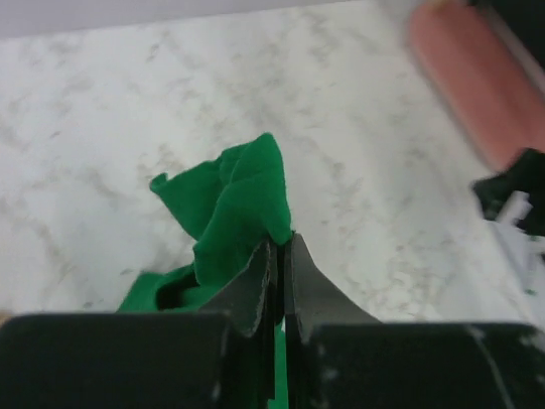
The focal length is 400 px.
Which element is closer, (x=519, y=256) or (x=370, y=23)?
(x=519, y=256)

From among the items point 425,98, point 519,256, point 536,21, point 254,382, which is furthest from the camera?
point 425,98

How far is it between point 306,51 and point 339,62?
63 mm

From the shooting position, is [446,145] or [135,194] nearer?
[135,194]

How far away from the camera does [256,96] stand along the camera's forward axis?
0.65 m

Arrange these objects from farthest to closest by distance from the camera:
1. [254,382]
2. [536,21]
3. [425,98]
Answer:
[425,98]
[536,21]
[254,382]

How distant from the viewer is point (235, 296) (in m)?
0.09

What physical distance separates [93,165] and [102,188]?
0.04 m

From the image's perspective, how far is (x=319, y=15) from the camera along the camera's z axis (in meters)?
0.72

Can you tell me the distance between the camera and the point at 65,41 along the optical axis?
61.7 cm

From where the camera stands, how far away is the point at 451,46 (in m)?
0.72

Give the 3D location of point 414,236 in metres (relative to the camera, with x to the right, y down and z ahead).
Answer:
(0.232, 0.052, 0.637)

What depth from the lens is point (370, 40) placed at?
727mm

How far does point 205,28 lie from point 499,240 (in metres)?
0.62

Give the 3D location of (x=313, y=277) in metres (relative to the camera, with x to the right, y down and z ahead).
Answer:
(0.010, 0.018, 0.099)

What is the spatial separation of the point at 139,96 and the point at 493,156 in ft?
1.97

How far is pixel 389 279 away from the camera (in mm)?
609

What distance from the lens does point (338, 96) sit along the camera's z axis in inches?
26.82

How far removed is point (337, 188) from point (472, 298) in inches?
11.06

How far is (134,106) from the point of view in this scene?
1.999 feet

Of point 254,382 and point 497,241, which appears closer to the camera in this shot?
point 254,382

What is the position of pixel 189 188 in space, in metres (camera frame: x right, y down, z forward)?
(-0.038, -0.007, 0.185)

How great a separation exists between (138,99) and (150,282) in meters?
0.28
